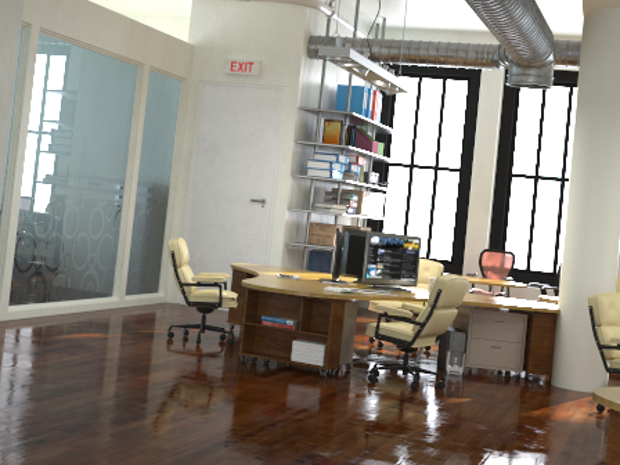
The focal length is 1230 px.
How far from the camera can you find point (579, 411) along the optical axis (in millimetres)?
10861

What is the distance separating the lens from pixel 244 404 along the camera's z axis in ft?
29.6

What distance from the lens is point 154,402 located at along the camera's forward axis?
8662 mm

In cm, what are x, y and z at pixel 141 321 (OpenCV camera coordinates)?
(-189, 100, 1377)

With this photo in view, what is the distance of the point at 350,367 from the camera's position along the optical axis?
462 inches

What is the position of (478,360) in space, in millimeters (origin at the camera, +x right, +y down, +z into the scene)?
(1633, 1249, 12591)

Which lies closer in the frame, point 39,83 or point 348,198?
point 39,83

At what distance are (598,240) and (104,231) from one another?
5708 millimetres

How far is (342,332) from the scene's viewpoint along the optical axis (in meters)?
11.5

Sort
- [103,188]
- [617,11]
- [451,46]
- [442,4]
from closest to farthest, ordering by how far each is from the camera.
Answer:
[617,11] < [103,188] < [451,46] < [442,4]

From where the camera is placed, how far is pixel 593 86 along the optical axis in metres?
12.3

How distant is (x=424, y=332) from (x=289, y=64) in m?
6.23

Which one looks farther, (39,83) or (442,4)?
(442,4)

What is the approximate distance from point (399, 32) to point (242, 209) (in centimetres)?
487

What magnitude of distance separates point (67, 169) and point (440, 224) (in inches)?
518

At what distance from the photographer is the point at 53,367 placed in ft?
31.7

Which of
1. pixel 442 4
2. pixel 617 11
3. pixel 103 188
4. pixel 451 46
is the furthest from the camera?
pixel 442 4

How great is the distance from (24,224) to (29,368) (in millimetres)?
3518

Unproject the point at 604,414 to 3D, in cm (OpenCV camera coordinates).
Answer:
(244, 151, 1089)

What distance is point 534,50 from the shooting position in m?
13.3

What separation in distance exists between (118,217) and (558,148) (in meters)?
13.0

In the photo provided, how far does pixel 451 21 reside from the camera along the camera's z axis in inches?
723
